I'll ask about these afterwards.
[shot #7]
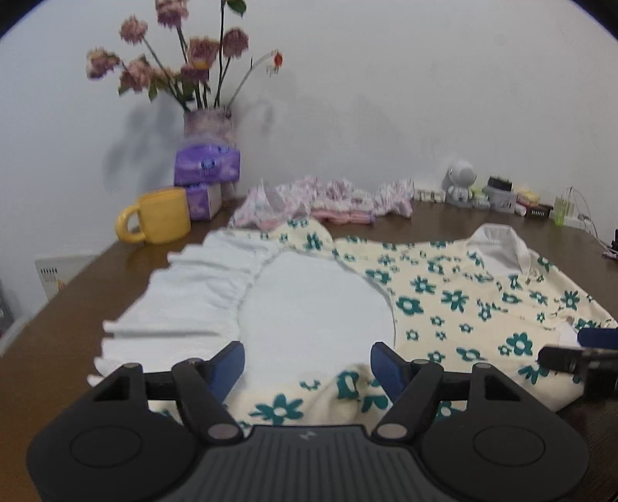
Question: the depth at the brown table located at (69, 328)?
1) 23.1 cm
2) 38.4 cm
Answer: 1

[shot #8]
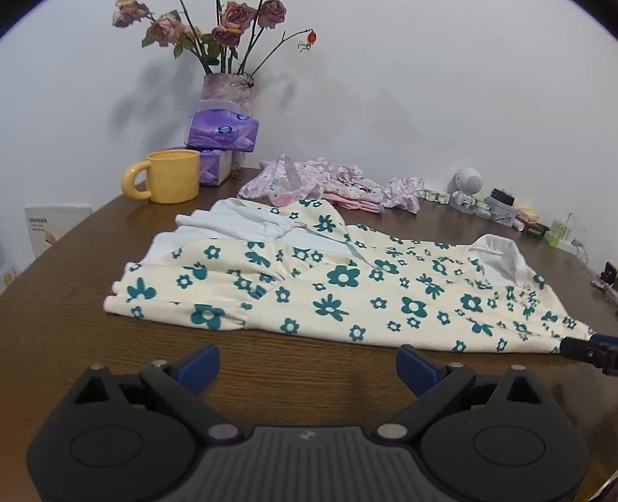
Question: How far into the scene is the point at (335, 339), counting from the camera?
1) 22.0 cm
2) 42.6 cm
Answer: 1

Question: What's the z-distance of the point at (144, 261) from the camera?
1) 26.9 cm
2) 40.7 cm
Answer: 1

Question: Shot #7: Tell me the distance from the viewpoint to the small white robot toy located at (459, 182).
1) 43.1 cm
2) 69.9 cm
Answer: 2

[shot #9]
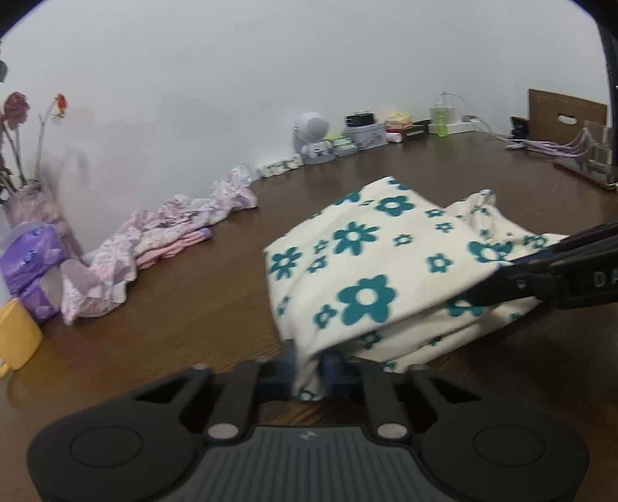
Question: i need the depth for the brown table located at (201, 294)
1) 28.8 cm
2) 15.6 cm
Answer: 1

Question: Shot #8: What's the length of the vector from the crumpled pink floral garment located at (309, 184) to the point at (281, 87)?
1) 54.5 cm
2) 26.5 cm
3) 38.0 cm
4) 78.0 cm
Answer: 3

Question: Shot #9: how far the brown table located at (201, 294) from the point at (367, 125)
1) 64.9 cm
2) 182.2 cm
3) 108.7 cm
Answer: 1

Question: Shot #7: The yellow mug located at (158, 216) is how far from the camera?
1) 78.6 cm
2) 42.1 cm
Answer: 2

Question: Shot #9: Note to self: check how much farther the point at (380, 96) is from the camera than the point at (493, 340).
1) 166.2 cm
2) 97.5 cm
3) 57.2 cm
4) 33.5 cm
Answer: 3

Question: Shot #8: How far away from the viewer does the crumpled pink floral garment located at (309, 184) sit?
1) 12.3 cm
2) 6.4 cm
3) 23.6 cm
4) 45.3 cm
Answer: 4

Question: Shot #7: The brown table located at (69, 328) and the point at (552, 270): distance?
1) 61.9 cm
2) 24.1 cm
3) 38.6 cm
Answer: 1

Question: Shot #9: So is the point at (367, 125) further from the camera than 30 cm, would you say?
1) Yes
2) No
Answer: 1

